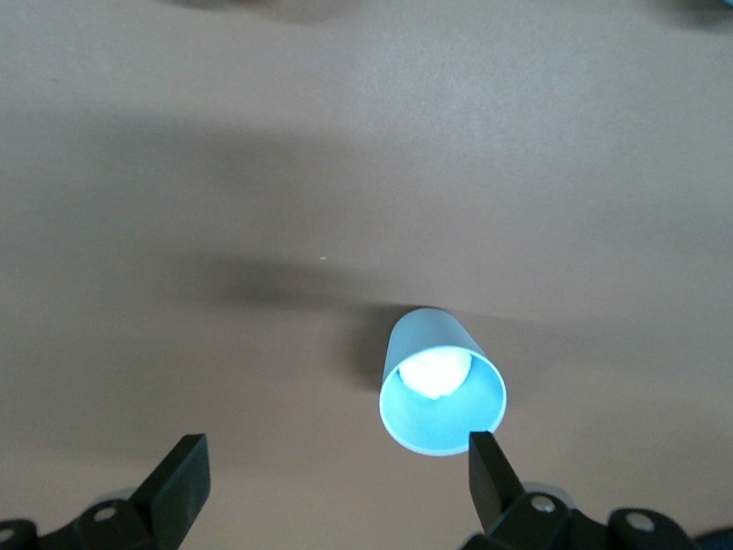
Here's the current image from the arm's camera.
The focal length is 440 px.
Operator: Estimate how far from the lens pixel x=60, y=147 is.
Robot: about 29.3 centimeters
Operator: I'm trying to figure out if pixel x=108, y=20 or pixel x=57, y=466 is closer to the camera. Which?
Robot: pixel x=108, y=20
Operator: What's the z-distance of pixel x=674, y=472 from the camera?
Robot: about 38.1 centimeters
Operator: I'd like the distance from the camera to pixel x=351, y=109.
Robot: about 28.5 centimeters
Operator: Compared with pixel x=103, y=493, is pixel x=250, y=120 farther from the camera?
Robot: no
